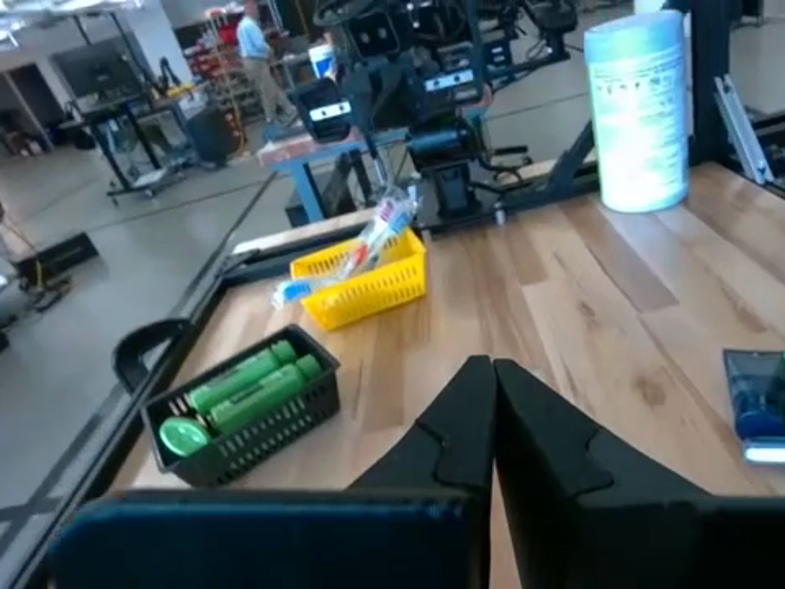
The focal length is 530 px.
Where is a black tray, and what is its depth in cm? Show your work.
Position in the image: (234, 452)
Opposite edges: (158, 458), (336, 362)
Size in pixels = sqrt((336 - 158)^2 + (458 - 362)^2) = 202 px
Actual size ≈ 15.3 cm
Distance from the camera = focal length * actual size / size in pixels = 530 * 15.3 / 202 = 40.1 cm
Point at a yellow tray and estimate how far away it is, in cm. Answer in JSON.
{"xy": [386, 287], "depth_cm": 59.6}
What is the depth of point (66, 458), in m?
2.046
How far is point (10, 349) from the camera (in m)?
3.130
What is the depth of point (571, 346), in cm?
47.6
